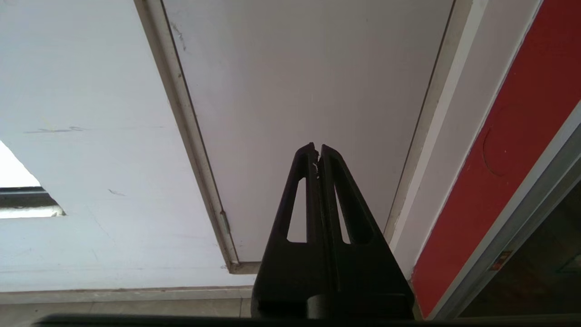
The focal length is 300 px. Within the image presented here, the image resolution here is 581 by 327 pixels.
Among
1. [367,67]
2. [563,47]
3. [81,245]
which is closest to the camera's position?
[563,47]

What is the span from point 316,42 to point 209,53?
0.669ft

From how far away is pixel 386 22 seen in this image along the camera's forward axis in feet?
1.752

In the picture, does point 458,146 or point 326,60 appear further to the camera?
point 458,146

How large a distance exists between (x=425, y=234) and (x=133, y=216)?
34.35 inches

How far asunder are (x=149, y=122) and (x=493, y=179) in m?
0.734

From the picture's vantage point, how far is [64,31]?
0.509 metres

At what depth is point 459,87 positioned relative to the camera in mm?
585

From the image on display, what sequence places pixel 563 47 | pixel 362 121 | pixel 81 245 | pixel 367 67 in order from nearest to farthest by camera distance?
1. pixel 563 47
2. pixel 367 67
3. pixel 362 121
4. pixel 81 245

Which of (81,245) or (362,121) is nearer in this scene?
(362,121)

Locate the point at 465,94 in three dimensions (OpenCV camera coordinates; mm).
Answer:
(353, -142, 595)

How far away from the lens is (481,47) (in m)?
0.533

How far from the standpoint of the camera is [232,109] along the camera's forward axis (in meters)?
0.649

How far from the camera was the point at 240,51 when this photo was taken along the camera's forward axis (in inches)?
22.14

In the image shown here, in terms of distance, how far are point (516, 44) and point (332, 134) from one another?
0.379 m

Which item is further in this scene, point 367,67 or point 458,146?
point 458,146

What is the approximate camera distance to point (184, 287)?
3.756 feet

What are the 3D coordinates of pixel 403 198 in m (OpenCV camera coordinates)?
(0.326, 0.097, 0.851)

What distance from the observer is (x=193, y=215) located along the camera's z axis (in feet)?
2.781

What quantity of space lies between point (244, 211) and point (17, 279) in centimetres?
95.0

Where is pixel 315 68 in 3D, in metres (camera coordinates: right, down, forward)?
(0.050, -0.191, 0.589)

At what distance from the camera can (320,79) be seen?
60.5 cm

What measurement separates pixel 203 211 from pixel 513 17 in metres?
0.805
